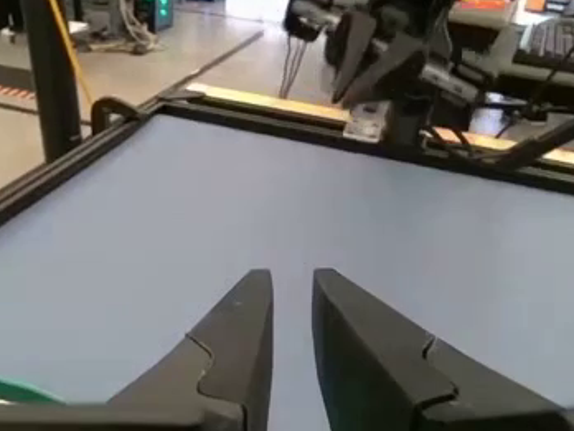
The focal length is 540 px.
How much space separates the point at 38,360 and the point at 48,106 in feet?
5.046

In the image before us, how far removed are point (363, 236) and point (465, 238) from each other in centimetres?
11.5

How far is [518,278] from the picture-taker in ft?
1.781

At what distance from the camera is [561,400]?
410 mm

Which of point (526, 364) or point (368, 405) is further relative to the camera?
point (526, 364)

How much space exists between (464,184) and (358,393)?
2.227 ft

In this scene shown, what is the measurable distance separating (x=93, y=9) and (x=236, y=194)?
4636 millimetres

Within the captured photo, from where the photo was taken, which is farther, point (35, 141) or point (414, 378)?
point (35, 141)

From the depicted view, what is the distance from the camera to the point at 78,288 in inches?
17.46

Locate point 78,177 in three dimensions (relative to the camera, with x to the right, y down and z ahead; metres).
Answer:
(-0.246, -0.045, 0.611)

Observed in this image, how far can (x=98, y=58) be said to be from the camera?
3.908 metres

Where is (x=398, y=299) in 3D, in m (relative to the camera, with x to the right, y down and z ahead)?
(0.098, 0.075, 0.489)

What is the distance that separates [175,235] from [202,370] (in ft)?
1.575

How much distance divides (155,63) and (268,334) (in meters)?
4.138

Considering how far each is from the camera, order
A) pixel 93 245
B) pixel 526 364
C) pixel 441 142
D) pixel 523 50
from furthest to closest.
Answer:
1. pixel 523 50
2. pixel 441 142
3. pixel 93 245
4. pixel 526 364

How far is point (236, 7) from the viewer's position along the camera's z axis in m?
5.316

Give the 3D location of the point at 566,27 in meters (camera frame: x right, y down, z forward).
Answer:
(0.682, -0.461, 1.355)

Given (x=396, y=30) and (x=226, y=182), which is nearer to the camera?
(x=396, y=30)

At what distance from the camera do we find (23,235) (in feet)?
1.638

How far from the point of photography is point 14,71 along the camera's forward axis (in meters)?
3.515

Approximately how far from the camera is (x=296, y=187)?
656 millimetres

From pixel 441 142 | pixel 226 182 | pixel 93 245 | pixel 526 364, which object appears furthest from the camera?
pixel 441 142

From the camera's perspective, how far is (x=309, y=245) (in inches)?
21.63
